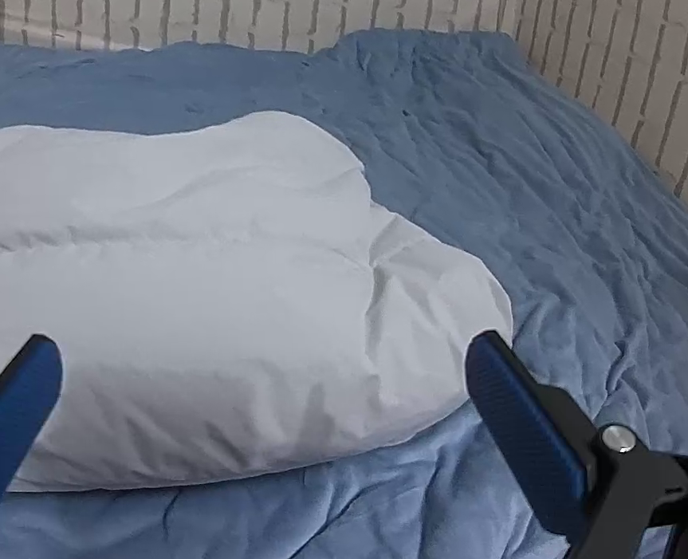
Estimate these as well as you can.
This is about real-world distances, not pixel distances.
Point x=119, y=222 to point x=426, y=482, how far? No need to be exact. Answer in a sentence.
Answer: They're about 11 in apart.
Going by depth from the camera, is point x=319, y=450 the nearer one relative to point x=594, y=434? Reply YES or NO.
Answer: NO
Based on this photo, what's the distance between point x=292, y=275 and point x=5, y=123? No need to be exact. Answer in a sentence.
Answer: That's roughly 28 in.
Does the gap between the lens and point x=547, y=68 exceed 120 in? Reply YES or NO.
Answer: NO
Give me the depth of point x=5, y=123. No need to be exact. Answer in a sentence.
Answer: It's 27 in away.
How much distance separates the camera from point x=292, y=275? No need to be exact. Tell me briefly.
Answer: About 12 in from the camera.
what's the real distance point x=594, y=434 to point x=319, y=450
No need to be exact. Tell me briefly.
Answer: Close to 9 in.
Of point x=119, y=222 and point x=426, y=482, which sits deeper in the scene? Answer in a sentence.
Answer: Point x=426, y=482 lies farther out.
